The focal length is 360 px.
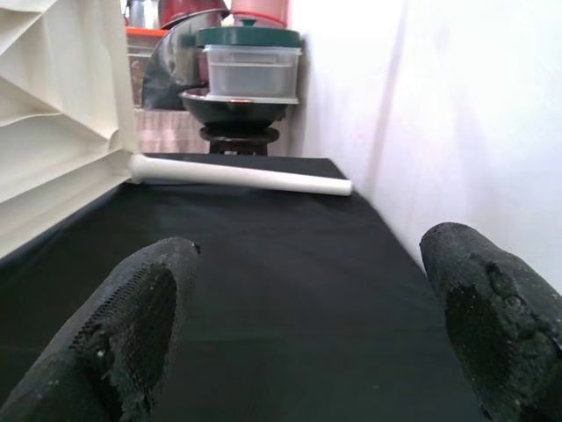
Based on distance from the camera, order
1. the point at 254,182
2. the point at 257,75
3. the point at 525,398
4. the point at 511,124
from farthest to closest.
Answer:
1. the point at 257,75
2. the point at 254,182
3. the point at 511,124
4. the point at 525,398

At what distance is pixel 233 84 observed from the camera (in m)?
1.072

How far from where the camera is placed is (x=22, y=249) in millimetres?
391

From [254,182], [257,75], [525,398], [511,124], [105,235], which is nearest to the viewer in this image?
[525,398]

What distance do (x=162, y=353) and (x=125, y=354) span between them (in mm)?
12

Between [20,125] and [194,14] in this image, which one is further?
[194,14]

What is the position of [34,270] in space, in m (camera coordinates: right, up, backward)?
(-0.246, -0.062, -0.359)

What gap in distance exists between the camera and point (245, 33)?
3.282 feet

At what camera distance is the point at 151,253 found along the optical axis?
81 millimetres

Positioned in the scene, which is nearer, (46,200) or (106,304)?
(106,304)

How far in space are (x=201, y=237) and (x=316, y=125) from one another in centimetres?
55.7

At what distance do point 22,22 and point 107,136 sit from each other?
0.575ft

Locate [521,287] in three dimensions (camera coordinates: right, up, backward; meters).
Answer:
(0.045, -0.015, -0.066)

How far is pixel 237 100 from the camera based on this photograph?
105.9 cm

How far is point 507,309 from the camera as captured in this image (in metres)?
0.065

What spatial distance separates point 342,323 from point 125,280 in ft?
0.918

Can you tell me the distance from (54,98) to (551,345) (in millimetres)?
458

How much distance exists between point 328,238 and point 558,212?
0.250 m

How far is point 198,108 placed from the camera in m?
1.112

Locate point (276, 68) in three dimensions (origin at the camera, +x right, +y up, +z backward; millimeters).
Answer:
(-8, 409, -1037)

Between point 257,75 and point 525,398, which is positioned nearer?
point 525,398

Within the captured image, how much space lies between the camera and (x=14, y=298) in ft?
1.049

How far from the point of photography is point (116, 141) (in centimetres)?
52.1
